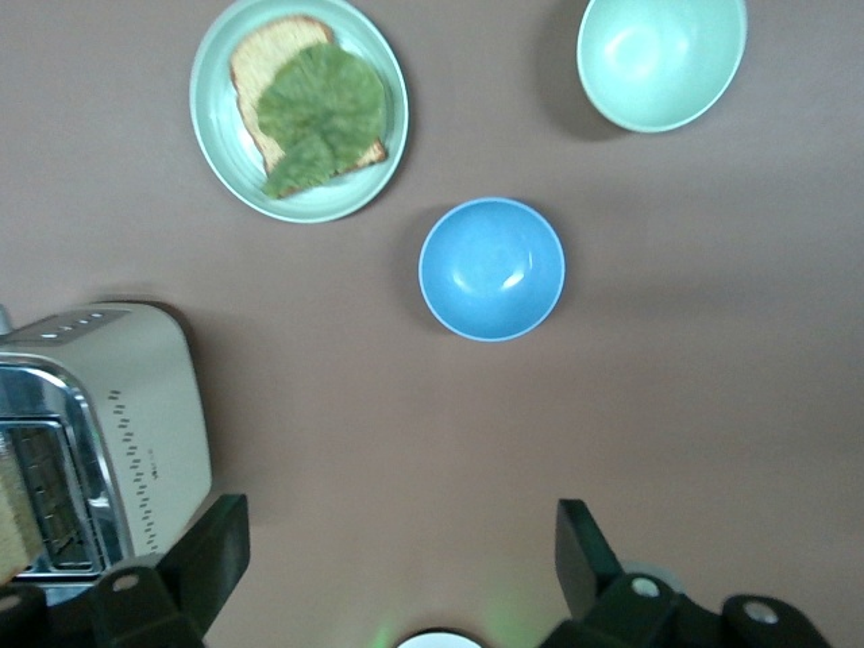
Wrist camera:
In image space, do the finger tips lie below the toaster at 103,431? yes
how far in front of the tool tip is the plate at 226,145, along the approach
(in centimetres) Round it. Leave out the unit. 35
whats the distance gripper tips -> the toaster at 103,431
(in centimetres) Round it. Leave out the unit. 36
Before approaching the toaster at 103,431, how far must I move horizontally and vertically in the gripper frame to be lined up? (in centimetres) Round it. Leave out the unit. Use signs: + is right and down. [-26, +4]
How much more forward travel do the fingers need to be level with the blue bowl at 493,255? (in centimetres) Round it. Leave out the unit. 38
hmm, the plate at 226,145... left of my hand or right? left
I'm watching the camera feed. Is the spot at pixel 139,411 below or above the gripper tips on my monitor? above
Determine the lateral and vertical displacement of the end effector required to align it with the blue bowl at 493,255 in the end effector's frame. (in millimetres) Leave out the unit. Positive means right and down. [+67, -104]
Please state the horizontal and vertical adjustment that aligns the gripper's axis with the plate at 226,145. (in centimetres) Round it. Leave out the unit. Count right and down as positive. [-19, -21]
